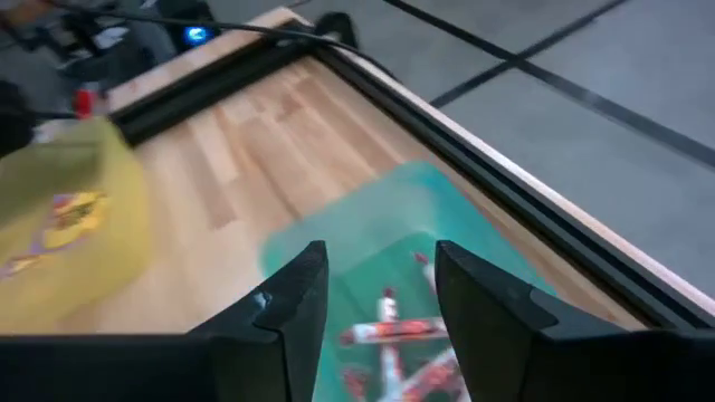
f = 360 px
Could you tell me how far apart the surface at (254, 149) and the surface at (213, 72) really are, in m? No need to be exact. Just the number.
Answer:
0.18
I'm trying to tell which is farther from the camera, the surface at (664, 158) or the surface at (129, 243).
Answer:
surface at (664, 158)
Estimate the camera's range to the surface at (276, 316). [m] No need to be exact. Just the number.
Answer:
0.06
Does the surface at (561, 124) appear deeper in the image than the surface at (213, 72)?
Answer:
Yep
